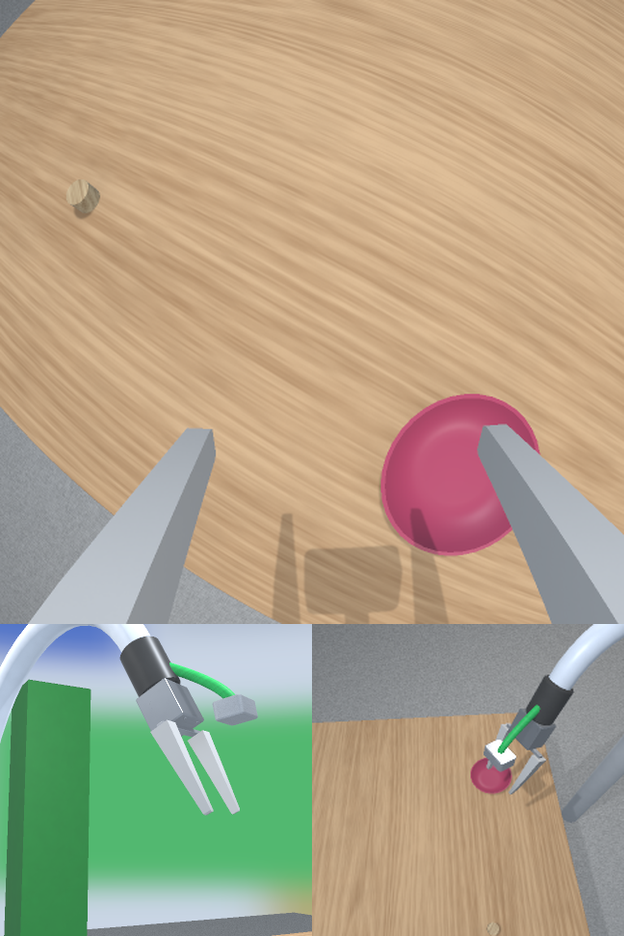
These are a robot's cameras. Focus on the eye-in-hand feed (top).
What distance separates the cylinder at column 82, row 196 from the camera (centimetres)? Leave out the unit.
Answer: 31.1
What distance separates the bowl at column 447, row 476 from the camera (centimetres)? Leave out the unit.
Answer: 27.0
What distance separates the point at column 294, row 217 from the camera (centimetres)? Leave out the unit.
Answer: 31.4
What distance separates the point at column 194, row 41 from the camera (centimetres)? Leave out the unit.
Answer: 35.7
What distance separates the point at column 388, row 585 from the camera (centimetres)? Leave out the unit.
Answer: 26.3
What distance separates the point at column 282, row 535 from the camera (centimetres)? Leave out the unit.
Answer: 27.6
